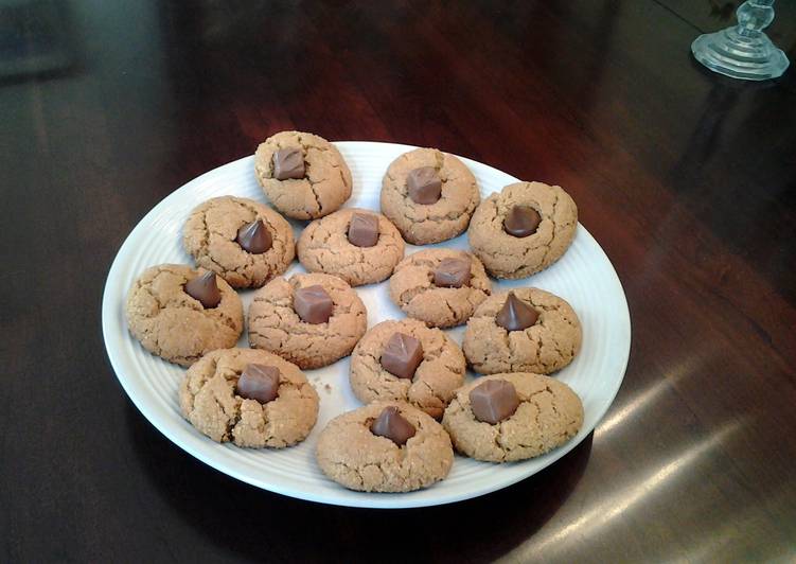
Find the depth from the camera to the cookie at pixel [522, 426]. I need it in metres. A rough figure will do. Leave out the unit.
0.50
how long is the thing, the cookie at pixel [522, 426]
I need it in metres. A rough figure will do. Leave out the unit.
0.07
